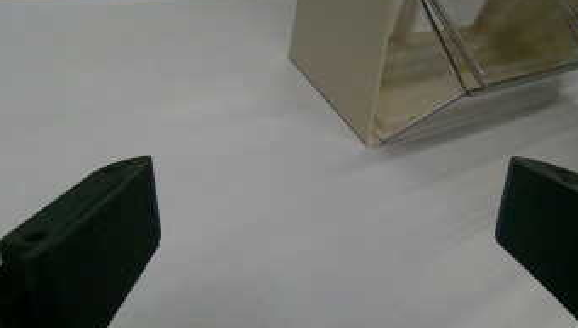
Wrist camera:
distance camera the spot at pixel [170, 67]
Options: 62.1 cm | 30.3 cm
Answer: 30.3 cm
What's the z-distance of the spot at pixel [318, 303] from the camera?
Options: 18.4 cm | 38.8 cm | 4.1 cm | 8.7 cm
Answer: 18.4 cm
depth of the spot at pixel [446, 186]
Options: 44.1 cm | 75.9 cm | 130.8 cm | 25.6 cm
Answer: 25.6 cm
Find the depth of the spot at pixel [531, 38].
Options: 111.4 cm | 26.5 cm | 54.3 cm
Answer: 26.5 cm
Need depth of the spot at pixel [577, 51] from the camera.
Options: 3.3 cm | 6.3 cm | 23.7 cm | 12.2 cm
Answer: 23.7 cm
